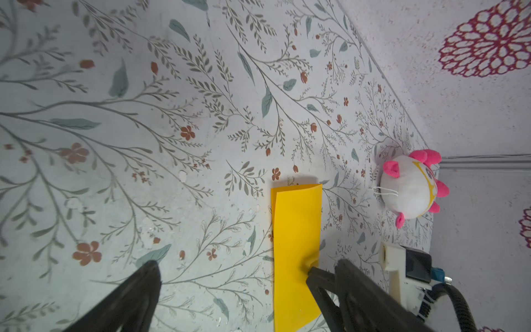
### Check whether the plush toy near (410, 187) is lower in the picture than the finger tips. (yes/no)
No.

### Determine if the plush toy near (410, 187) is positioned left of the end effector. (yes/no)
No.

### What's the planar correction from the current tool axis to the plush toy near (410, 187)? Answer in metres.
Move 0.312 metres to the right and 0.108 metres down.

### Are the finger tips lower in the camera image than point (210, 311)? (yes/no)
No.

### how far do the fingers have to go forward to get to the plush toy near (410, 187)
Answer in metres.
Something like 0.234 metres.

